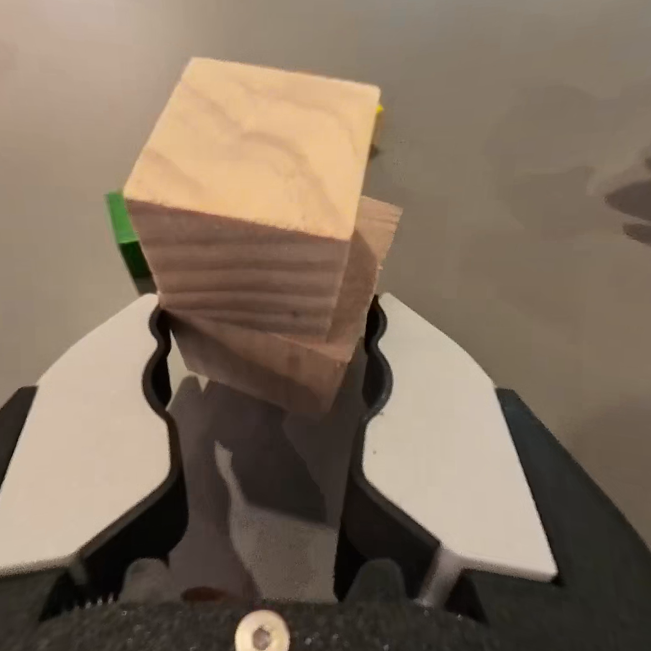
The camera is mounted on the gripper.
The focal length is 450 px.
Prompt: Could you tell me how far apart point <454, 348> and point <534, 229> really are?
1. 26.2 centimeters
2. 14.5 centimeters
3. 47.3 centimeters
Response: 2

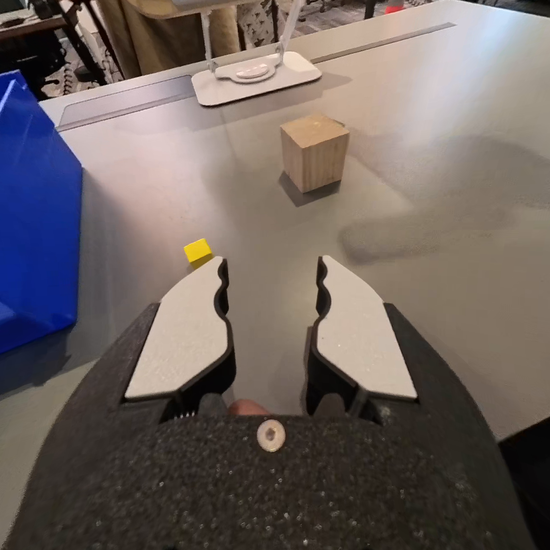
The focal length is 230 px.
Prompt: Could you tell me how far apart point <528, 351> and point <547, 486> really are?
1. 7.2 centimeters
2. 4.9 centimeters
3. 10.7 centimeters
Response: 1

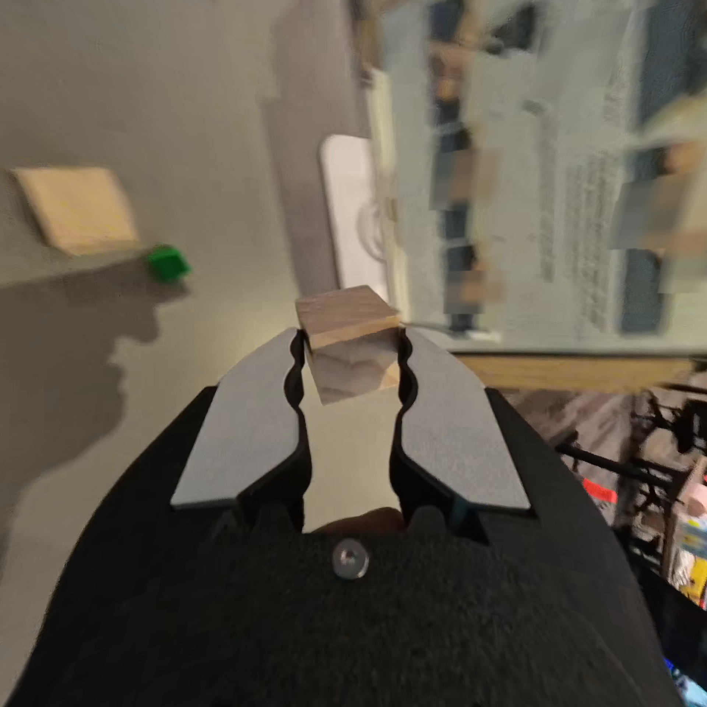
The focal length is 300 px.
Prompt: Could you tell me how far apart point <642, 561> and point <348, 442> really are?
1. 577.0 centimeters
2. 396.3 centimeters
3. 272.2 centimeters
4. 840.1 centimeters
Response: 3

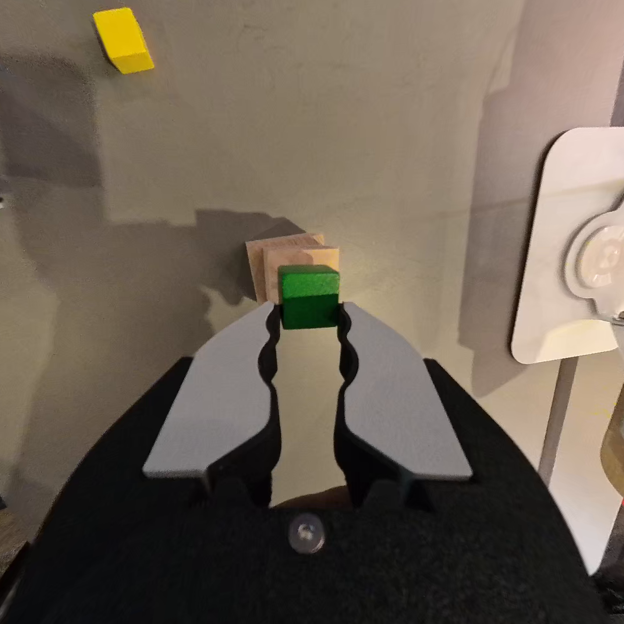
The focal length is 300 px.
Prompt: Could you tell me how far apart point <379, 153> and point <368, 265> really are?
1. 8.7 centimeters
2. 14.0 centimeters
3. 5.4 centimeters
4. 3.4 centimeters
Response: 1

